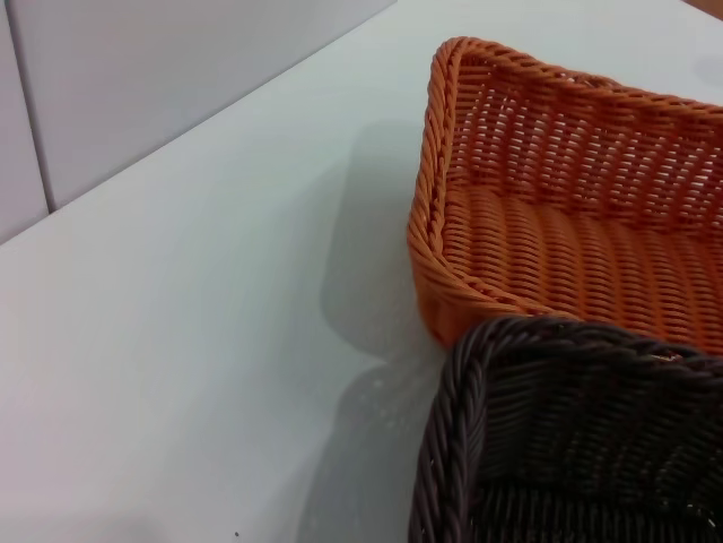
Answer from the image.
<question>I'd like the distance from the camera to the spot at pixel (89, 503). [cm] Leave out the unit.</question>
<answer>31.4</answer>
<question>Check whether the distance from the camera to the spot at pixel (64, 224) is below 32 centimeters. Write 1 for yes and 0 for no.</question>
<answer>0</answer>
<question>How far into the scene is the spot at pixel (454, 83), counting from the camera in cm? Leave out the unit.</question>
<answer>40.6</answer>
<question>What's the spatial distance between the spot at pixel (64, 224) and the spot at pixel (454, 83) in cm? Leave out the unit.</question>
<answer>24.5</answer>
